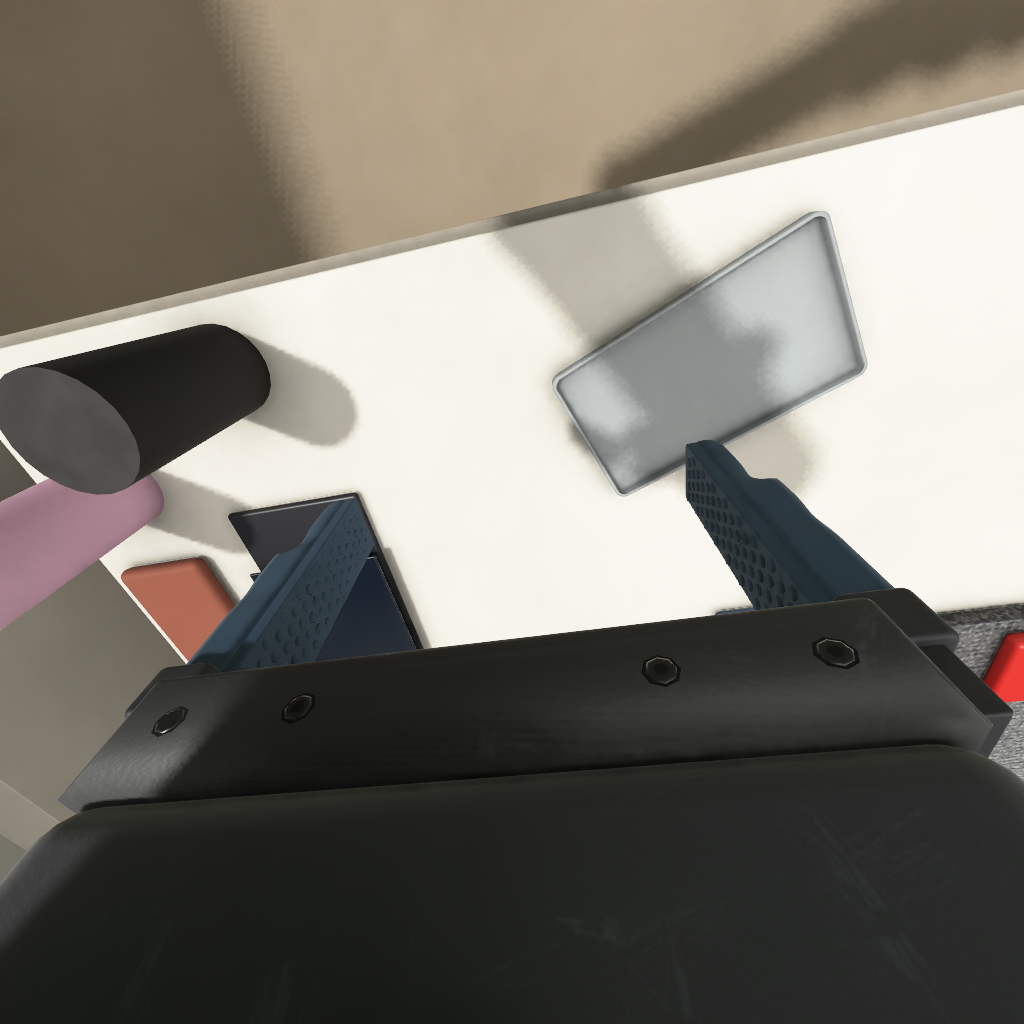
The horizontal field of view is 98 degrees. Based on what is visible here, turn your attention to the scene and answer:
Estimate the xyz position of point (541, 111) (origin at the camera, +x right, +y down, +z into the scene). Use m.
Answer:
(0.055, -0.744, 0.826)

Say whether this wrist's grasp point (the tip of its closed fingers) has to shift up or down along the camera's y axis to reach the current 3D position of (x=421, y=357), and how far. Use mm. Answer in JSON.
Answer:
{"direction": "up", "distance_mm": 114}

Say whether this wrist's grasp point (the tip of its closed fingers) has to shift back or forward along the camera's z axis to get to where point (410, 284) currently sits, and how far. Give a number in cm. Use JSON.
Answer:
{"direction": "forward", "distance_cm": 16.3}

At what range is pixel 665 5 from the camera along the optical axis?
2.465 ft

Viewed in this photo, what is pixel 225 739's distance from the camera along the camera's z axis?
0.061m

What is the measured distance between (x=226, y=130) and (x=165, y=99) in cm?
11.1

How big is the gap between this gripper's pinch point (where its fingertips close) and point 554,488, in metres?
0.246

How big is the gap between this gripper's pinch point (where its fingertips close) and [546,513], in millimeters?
259

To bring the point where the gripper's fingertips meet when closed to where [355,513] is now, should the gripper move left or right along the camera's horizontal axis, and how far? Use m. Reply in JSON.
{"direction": "left", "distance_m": 0.055}

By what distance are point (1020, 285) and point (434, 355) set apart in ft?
1.346

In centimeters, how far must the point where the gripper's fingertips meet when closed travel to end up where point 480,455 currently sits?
23.5

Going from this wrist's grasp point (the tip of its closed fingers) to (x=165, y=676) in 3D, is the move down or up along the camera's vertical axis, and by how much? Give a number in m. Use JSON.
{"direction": "down", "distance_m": 0.038}

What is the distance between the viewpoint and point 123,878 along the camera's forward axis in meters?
0.047

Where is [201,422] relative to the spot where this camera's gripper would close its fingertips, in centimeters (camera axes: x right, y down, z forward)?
(-19.8, -5.1, 12.8)

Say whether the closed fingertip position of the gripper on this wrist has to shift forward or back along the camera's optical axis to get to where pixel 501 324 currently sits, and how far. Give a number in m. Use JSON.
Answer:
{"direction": "forward", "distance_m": 0.175}

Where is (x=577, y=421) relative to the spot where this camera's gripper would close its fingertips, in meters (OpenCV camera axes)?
(0.050, -0.067, 0.202)

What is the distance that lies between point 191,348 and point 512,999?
358 mm

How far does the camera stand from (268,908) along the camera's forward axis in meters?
0.042

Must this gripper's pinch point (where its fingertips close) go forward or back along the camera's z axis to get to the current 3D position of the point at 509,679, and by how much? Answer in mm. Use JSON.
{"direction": "back", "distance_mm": 92}

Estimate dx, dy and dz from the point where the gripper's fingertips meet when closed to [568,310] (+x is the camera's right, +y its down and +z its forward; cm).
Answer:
(3.9, -14.1, 16.9)
